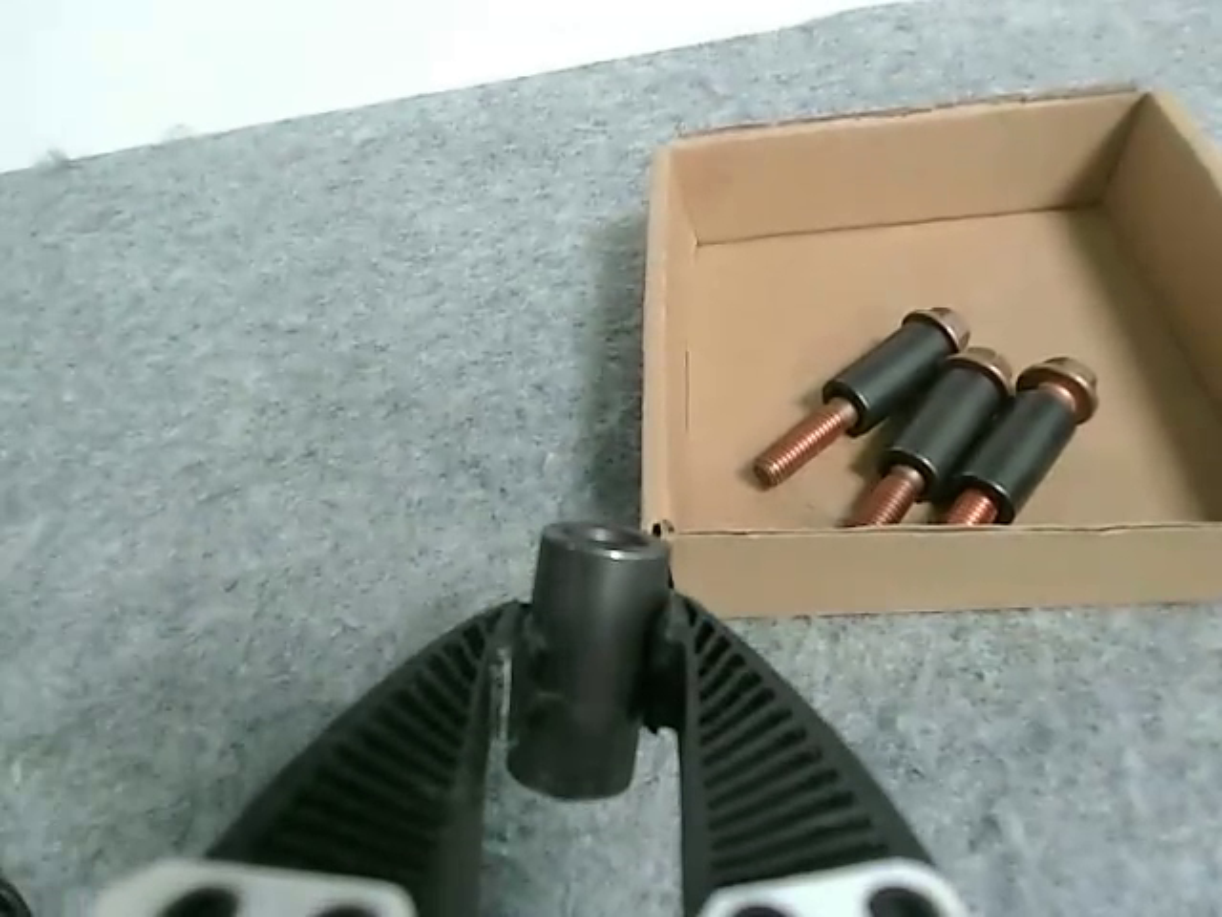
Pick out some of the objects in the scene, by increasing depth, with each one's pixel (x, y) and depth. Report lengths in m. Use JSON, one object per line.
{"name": "copper bolt", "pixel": [974, 507], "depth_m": 0.205}
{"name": "copper bolt", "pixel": [886, 503], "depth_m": 0.211}
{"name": "copper bolt", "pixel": [808, 438], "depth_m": 0.230}
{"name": "cardboard box", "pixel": [1089, 226], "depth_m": 0.283}

